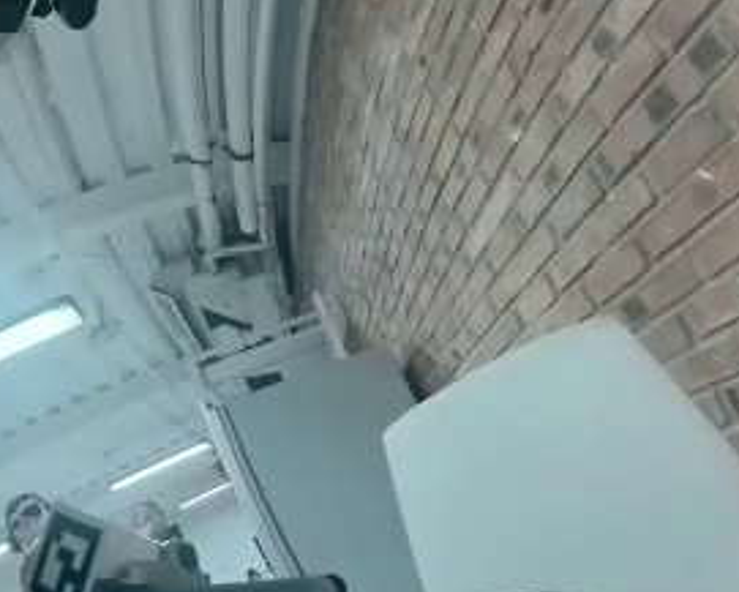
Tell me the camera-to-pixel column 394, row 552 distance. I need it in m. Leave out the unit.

0.95

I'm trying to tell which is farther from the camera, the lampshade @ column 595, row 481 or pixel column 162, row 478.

pixel column 162, row 478

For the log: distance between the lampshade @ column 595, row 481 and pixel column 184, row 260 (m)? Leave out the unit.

2.80

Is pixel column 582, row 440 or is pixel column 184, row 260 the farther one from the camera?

pixel column 184, row 260

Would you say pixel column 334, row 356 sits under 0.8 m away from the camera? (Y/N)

N

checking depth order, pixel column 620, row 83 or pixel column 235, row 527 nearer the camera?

pixel column 620, row 83

